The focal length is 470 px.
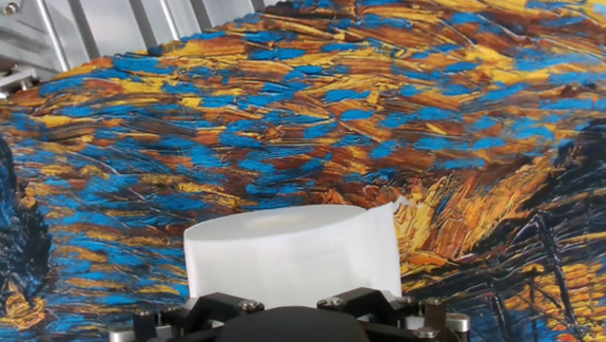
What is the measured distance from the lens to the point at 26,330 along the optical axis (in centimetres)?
33.2

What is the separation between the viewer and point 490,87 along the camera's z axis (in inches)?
13.36

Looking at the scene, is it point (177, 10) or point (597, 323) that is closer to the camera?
point (177, 10)

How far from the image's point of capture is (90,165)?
0.328 metres

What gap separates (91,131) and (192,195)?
0.082m

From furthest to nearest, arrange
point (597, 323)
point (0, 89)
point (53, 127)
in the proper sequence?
point (597, 323) > point (53, 127) > point (0, 89)

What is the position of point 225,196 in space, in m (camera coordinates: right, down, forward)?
(-0.055, 0.018, 0.334)

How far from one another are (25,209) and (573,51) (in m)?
0.399

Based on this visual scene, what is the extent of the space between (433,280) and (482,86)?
0.466 feet

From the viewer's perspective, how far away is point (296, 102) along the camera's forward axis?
13.08 inches

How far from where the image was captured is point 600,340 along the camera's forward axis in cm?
35.6

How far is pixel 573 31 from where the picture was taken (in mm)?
339

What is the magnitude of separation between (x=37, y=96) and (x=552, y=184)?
1.188ft

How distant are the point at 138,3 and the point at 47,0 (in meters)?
0.061

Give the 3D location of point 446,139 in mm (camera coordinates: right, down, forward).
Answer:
(101, -22, 339)

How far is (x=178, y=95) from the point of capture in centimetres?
32.8

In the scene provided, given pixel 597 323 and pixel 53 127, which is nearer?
pixel 53 127

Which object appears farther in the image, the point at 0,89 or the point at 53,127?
the point at 53,127

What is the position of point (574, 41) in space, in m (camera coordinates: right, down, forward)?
(0.191, -0.091, 0.340)

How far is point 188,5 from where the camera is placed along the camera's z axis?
327 mm

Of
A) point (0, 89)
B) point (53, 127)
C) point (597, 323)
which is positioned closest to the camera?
point (0, 89)

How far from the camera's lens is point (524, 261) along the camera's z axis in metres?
0.349

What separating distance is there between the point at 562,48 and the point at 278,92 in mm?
202
